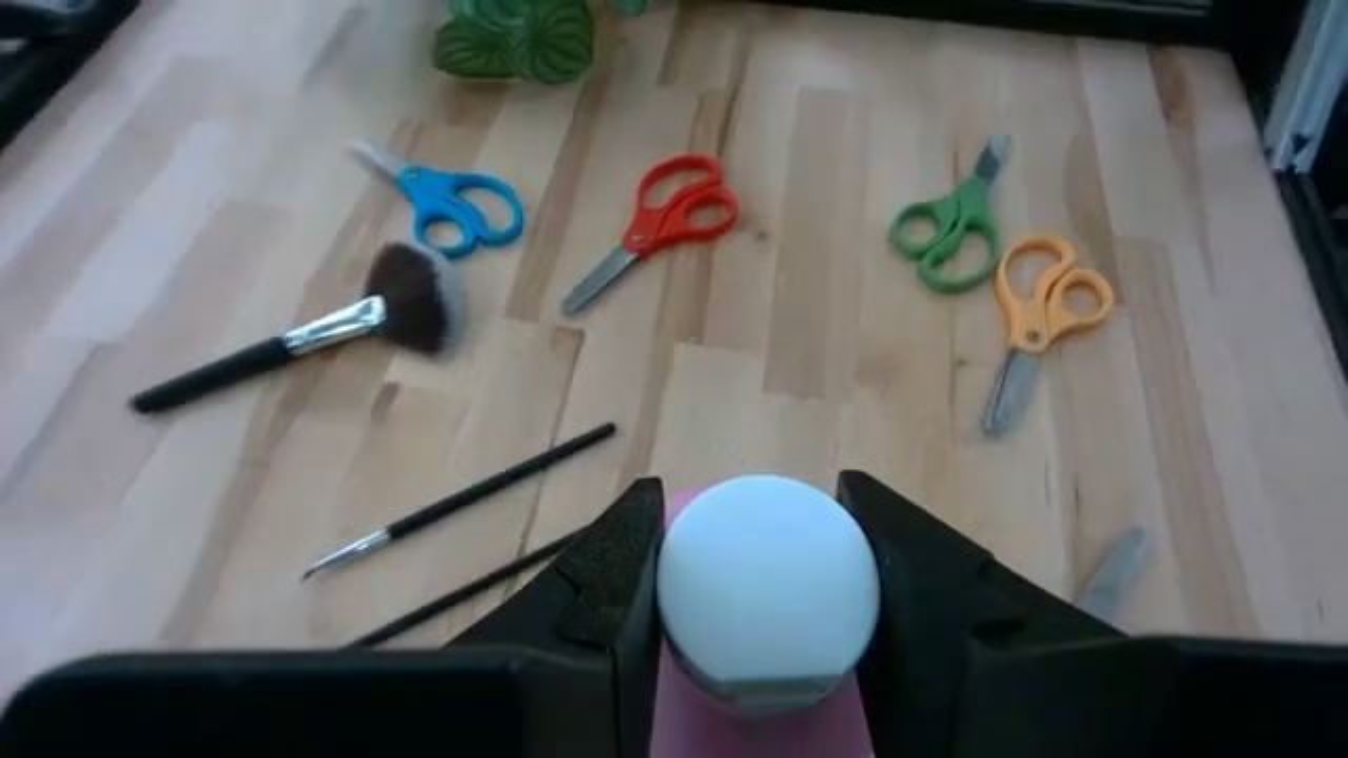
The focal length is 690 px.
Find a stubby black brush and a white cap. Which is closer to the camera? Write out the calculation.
Stubby black brush: at (409, 308), depth ~ 32.7 cm
White cap: at (765, 569), depth ~ 8.0 cm
Compare the depths: 8.0 < 32.7
Closer to the camera: white cap
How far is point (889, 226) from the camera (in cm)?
36.8
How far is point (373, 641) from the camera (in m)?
0.263
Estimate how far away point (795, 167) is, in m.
0.390
